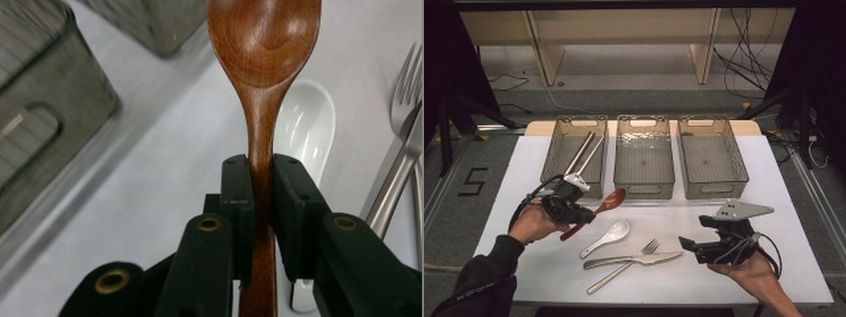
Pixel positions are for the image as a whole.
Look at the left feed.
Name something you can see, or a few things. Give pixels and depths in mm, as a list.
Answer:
- wooden spoon (260, 79): 85 mm

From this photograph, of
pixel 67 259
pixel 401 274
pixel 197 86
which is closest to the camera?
pixel 401 274

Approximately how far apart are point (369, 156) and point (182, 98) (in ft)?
0.428

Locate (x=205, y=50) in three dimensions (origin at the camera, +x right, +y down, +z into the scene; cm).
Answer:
(-0.4, -7.4, 19.8)

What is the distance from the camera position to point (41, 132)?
0.453ft

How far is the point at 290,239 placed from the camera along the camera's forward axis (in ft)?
0.248

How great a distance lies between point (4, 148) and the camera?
0.126m

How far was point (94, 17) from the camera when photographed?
0.661 feet

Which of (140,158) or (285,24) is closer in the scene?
(285,24)

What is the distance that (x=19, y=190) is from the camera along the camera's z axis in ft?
0.499

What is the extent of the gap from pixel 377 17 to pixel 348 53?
0.042 meters

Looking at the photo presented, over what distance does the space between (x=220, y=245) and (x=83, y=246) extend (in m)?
0.131

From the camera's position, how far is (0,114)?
0.112 m

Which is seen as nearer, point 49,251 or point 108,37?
point 49,251

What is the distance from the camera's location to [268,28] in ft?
0.271

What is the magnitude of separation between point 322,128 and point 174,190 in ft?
0.322

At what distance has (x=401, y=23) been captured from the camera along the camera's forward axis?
0.681 ft

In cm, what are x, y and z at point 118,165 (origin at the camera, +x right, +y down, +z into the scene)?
(-5.6, 0.4, 17.8)
